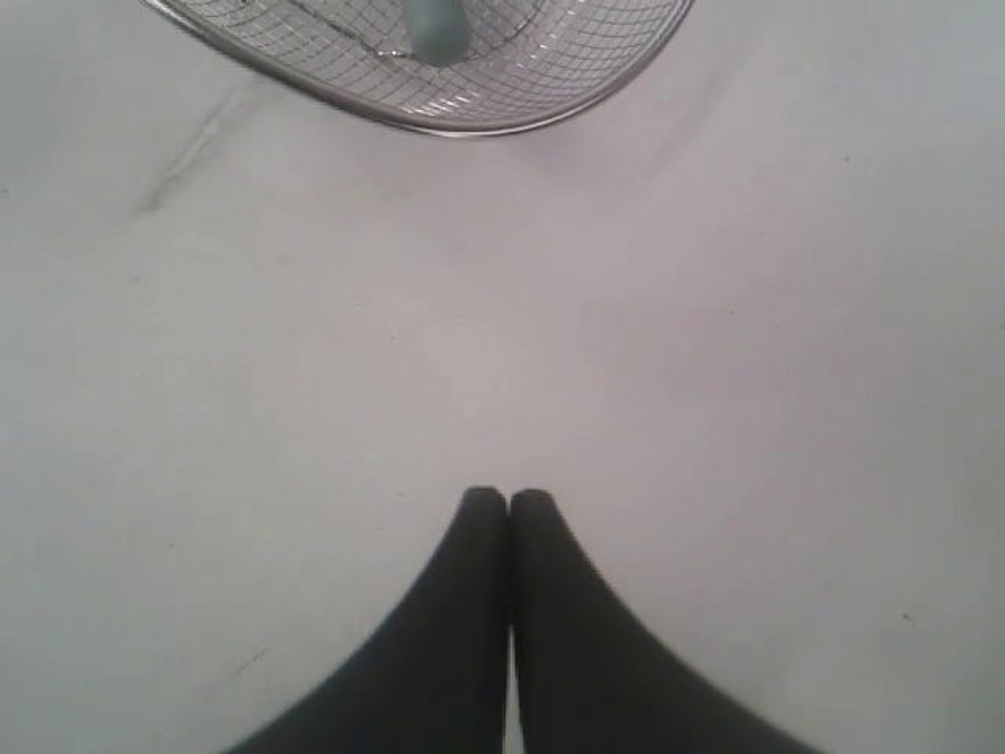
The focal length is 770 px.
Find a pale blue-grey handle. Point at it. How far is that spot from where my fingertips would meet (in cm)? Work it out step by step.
Where the fingertips would meet: pixel (510, 562), depth ≈ 12.0 cm
Pale blue-grey handle: pixel (437, 24), depth ≈ 29.7 cm
Ahead = object depth - fingertip depth = 29.7 - 12.0 = 17.7 cm
Right of the fingertips ≈ -2.6 cm
Down from the fingertips ≈ -15.6 cm
Distance = sqrt(ahead^2 + right^2 + down^2) = sqrt(17.7^2 + (-2.6)^2 + (-15.6)^2) = 23.7 cm
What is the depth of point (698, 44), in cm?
34.9
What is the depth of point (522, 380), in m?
0.336
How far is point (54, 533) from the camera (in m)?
0.302
